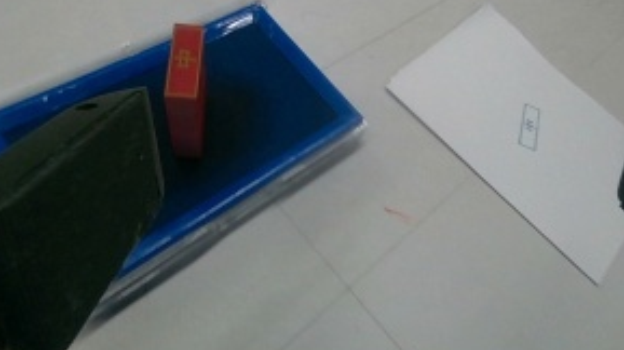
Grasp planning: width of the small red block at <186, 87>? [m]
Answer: 0.012 meters.
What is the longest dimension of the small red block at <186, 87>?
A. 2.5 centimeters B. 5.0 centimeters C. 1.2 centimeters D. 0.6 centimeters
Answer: B.
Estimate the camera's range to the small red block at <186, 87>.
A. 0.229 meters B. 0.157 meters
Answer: B.
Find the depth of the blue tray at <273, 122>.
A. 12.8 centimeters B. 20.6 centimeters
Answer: B.
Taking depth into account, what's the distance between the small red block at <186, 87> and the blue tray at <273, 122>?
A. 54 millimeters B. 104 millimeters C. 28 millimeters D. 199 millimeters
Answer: A.
